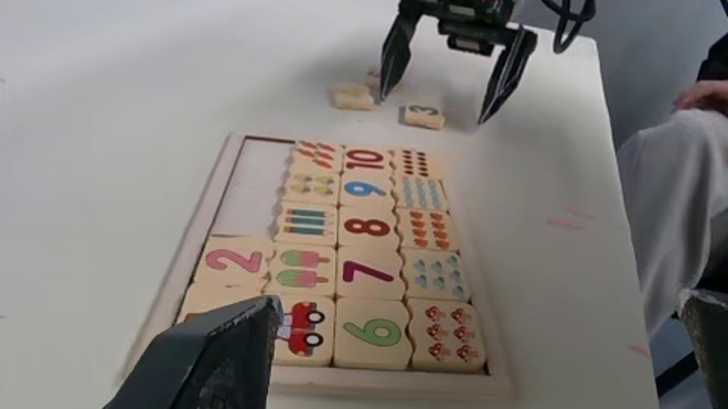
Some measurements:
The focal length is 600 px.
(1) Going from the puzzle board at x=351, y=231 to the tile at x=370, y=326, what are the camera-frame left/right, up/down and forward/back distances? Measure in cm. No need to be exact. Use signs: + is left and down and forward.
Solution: (-1, 4, -5)
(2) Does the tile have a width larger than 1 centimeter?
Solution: yep
